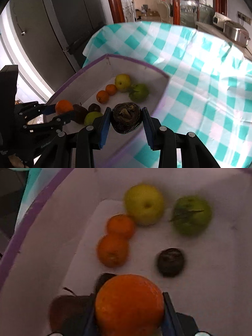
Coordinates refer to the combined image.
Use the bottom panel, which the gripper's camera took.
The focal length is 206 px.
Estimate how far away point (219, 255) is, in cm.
29.0
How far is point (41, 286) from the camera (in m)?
0.234
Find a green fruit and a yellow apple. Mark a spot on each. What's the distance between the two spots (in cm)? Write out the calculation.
Green fruit: pixel (191, 215), depth ~ 26.6 cm
Yellow apple: pixel (144, 203), depth ~ 28.5 cm
Offset across the image ~ 6.6 cm
Depth offset = 28.5 - 26.6 = 1.9 cm
Straight-line distance = sqrt(offset across the image**2 + depth offset**2) = sqrt(6.6**2 + 1.9**2) = 6.9 cm
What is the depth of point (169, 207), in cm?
33.8
